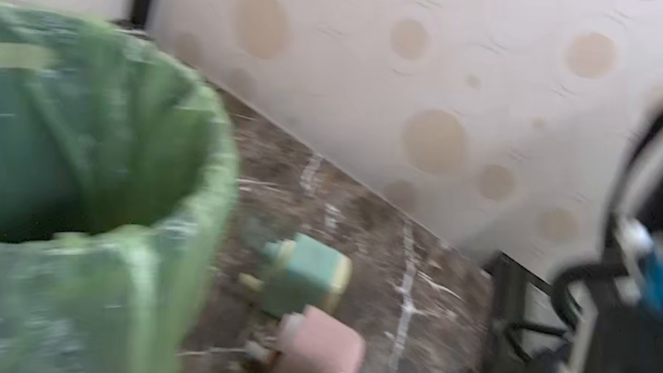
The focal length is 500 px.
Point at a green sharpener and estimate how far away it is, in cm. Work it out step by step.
Pixel: (302, 275)
Endpoints: (275, 316), (315, 240)
Apparent span = √((315 - 275)² + (316 - 240)²) = 86 px
Physical span ≈ 8.6 cm
Depth = focal length × physical span / apparent span = 500 × 8.6 / 86 = 50.0 cm
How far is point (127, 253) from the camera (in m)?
0.23
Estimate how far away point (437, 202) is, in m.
0.84
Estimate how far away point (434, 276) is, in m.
0.70
